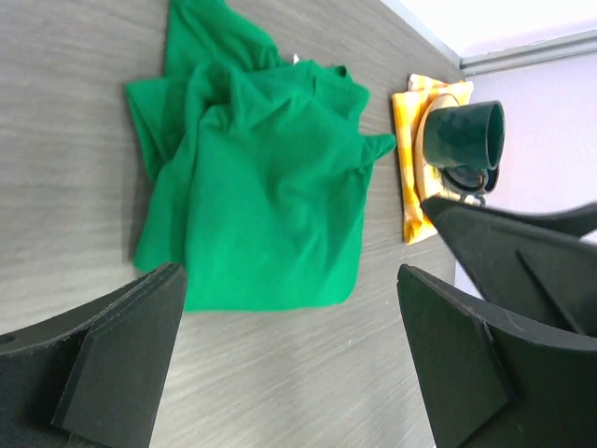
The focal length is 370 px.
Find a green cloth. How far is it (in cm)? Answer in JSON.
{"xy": [257, 158], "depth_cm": 24.3}
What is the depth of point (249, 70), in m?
0.264
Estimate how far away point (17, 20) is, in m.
0.181
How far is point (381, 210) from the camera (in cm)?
47.2
